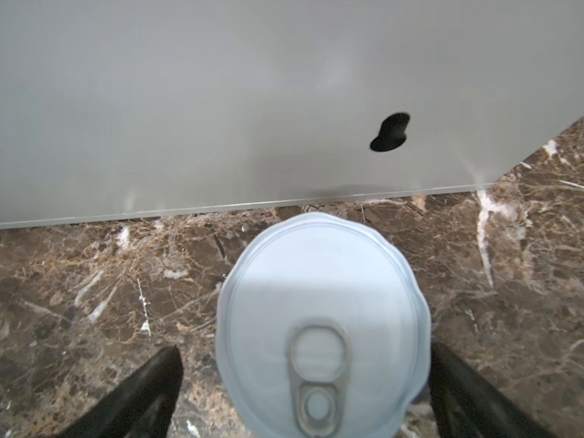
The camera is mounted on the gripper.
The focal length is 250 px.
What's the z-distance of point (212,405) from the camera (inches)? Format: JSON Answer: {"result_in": 5.5}
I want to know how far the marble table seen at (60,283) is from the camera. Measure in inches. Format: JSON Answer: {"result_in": 6.8}
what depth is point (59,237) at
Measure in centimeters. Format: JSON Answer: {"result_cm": 18.4}
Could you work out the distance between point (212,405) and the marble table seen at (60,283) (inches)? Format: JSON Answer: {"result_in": 5.0}
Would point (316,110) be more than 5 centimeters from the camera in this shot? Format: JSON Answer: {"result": true}
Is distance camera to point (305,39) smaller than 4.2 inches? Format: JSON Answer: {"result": true}
